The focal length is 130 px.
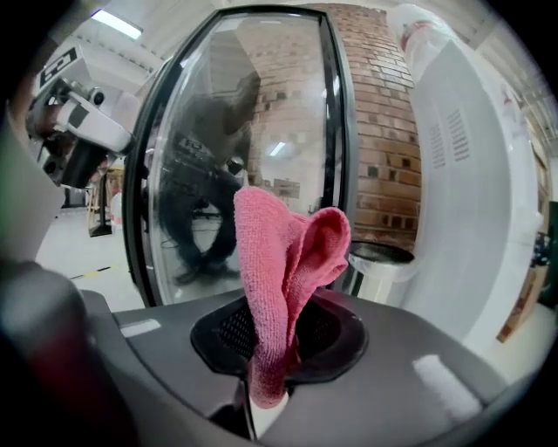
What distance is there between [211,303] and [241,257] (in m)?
0.033

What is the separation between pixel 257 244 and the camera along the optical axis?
6.4 centimetres

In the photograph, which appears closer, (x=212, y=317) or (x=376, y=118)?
(x=212, y=317)

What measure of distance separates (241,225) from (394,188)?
59.5 cm

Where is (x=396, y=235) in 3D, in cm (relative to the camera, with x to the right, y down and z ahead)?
(45.9, 6.8, 43.3)

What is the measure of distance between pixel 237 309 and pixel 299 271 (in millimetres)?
44

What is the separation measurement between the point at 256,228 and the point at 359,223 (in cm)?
51.0

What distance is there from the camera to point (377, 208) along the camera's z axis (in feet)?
1.463

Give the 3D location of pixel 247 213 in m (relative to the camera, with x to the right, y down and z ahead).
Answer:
(-0.018, -0.003, 0.068)

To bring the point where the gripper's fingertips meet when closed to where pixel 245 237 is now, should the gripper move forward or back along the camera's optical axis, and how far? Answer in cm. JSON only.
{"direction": "back", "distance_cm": 4.2}

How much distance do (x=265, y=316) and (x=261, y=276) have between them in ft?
0.068

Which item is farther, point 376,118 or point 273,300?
point 376,118

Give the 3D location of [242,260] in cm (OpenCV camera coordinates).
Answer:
(-2.0, 2.1, 6.3)

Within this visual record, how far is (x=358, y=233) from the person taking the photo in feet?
1.553

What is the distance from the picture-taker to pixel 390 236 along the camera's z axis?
440 mm

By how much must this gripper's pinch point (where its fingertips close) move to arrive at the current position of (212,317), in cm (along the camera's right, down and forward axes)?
(-2.6, -0.6, -5.7)

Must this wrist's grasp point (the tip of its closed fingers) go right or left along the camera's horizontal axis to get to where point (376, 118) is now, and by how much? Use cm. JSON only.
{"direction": "right", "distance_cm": 40.2}

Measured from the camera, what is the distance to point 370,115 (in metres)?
0.409

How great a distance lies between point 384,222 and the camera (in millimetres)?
443

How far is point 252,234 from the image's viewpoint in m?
0.065

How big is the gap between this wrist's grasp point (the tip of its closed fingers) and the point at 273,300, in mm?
50

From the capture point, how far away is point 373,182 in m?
0.441

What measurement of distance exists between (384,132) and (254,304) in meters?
0.684

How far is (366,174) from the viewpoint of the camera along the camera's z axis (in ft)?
1.460
